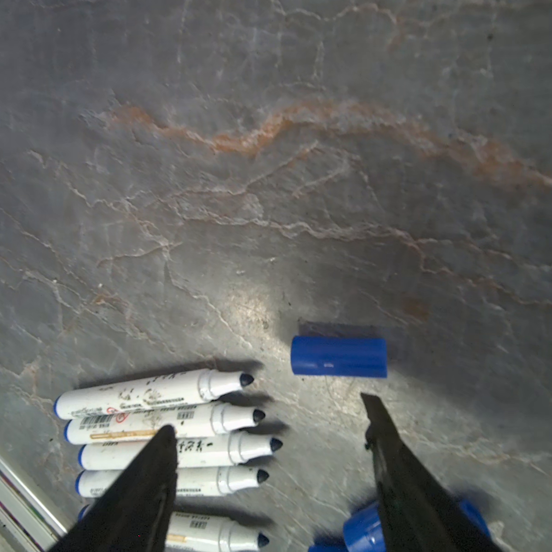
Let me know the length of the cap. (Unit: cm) 3.4
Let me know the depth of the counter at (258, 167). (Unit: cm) 12.0
